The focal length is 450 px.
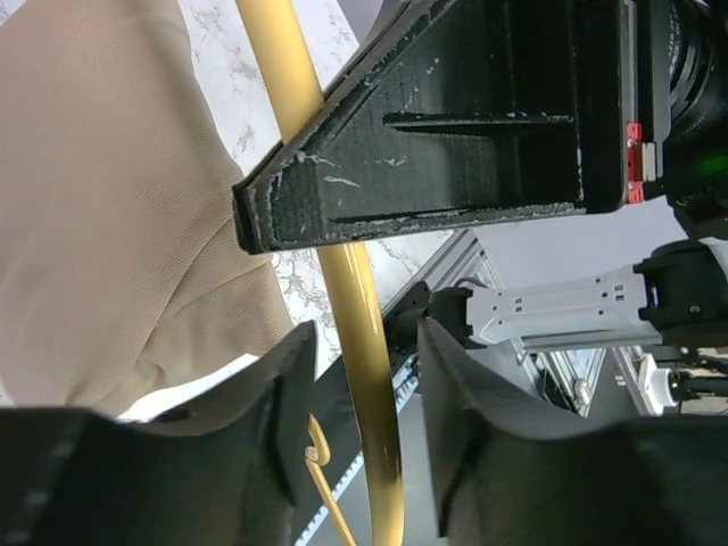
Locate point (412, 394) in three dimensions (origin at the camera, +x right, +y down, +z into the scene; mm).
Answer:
(63, 178, 669)

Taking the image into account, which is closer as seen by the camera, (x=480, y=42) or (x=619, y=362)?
(x=480, y=42)

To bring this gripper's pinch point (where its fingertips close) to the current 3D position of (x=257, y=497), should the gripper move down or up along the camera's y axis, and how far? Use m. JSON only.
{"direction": "down", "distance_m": 0.017}

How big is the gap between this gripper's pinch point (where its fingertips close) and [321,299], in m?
0.442

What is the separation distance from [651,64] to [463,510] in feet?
0.359

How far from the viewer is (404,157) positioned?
3.83 inches

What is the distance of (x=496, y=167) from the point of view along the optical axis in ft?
0.371

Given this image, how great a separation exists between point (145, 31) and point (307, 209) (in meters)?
0.140

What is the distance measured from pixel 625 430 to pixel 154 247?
0.562ft

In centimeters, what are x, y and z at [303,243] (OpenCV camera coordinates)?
(-1.3, -0.6, 8.6)

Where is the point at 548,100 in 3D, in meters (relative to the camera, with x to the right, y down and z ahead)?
(0.044, -0.043, 0.110)

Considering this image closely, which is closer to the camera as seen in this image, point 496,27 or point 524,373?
point 496,27

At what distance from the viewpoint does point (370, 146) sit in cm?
9.2

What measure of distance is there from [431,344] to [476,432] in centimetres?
5.4

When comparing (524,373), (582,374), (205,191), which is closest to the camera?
(205,191)

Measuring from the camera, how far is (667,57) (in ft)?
0.365

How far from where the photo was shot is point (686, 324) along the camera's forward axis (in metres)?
0.394

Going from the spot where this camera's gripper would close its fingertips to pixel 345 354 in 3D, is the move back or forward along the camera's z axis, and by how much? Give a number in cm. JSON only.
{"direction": "back", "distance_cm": 4.0}

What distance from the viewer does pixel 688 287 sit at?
401 mm

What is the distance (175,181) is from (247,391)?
0.109m

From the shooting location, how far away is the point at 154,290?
0.171 meters

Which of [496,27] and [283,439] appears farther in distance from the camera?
[496,27]

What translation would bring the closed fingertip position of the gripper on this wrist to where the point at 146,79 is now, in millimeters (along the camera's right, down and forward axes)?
(-85, -94, 21)

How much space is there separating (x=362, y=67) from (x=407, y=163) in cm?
2.2

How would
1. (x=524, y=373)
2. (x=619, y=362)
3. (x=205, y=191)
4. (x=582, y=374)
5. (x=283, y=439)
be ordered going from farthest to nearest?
(x=619, y=362)
(x=582, y=374)
(x=524, y=373)
(x=205, y=191)
(x=283, y=439)

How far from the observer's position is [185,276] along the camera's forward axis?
168 millimetres

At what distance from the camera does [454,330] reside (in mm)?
551
